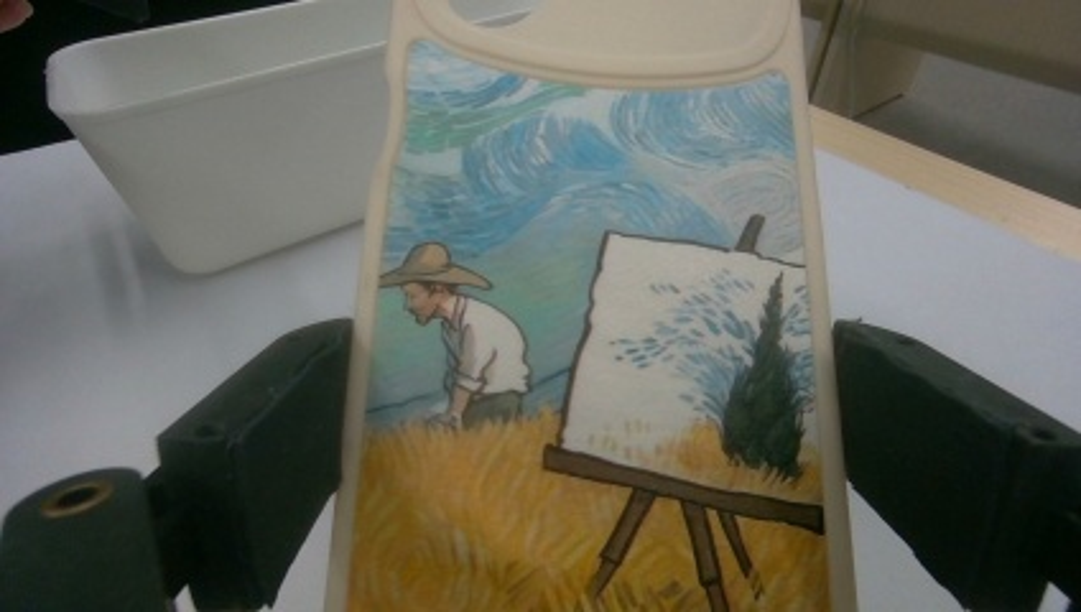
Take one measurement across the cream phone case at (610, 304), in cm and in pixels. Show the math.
Actual size: about 6.7 cm
Edge pixels: (360, 304), (824, 304)
Size in the image = 824 - 360 = 464 px
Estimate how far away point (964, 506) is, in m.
0.066
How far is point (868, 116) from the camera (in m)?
1.876
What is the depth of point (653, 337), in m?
0.076
